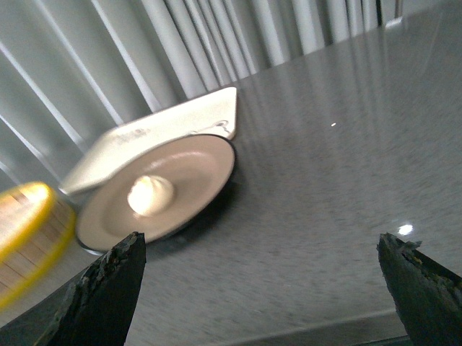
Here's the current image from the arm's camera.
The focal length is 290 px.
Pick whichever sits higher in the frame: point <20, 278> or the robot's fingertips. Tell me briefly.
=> In the frame, the robot's fingertips appear higher than point <20, 278>.
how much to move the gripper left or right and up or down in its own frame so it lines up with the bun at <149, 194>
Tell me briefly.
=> Shift 10.7 cm to the left and 12.2 cm down.
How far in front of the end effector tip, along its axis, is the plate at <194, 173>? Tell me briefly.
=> 27.7 cm in the pointing direction.
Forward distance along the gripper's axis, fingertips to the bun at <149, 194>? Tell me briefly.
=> Close to 21.3 cm.
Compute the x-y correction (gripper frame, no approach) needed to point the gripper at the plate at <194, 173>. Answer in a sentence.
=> The gripper should go 6.1 cm to the left and 12.9 cm down.
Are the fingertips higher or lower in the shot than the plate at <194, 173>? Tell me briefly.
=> The fingertips are lower in the shot.
